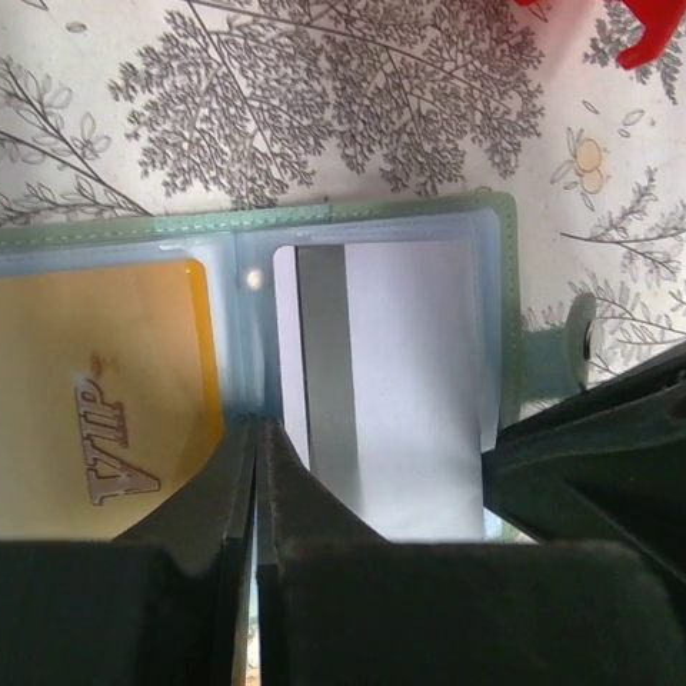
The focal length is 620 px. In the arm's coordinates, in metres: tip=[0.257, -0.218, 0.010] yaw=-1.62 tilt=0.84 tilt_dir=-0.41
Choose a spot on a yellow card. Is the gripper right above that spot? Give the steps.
Yellow card: pixel (73, 400)
Spot straight below the gripper: (250, 421)
Offset right in the image ≈ -0.042 m
Offset up in the image ≈ 0.008 m
Image right, in the arm's axes = (cos(yaw), sin(yaw)) = (cos(-1.62), sin(-1.62)) = (-0.049, -0.999)
Image up, in the arm's axes = (-sin(yaw), cos(yaw)) = (0.999, -0.049)
Move = offset right * image right + offset up * image up = -0.042 * (-0.049, -0.999) + 0.008 * (0.999, -0.049) = (0.010, 0.042) m
Target = tip + move = (0.257, -0.218) + (0.010, 0.042) = (0.267, -0.176) m
Length of the move = sqrt(0.010^2 + 0.042^2) = 0.043 m
Lined up (within 0.02 m)? 0.043 >= 0.02, so no
